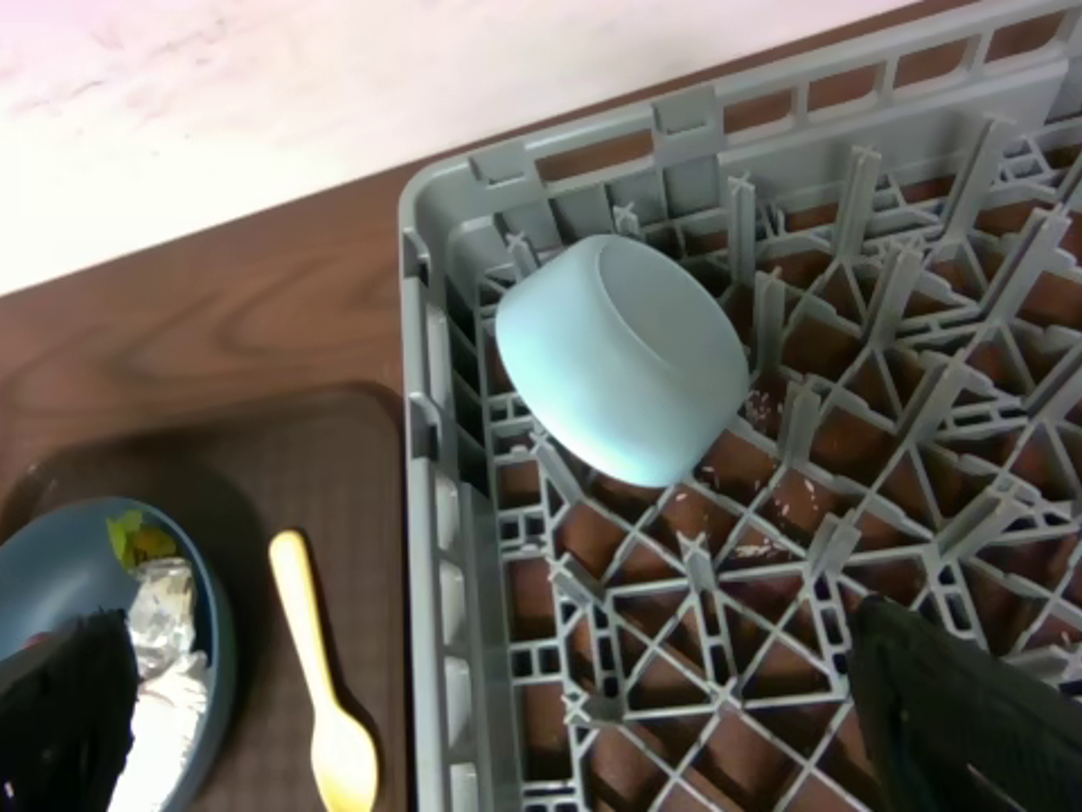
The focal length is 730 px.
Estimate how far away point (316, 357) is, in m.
0.485
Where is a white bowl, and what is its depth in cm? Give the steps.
Location: (621, 359)
Endpoints: (538, 271), (712, 445)
Size in the image = sqrt((712 - 538)^2 + (445 - 271)^2) = 246 px
Physical size ≈ 10.4 cm
Depth = focal length * physical size / size in the image = 730 * 10.4 / 246 = 30.9 cm
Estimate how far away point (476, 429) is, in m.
0.401
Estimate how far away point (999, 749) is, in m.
0.070
